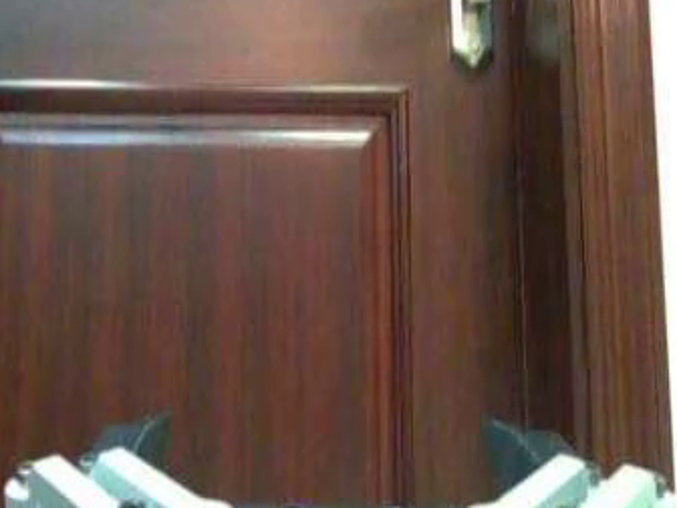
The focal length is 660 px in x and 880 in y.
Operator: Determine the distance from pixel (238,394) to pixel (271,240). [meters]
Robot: The distance is about 0.120 m.
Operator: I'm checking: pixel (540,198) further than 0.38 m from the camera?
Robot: Yes
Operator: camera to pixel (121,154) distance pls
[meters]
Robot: The camera is 0.652 m from pixel (121,154).
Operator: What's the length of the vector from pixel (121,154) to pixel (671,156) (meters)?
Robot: 0.534 m or so.
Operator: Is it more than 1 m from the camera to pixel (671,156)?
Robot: No
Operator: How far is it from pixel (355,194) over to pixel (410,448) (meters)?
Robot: About 0.202 m, straight-line.
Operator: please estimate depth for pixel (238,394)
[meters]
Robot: Pixel (238,394) sits about 0.656 m away.
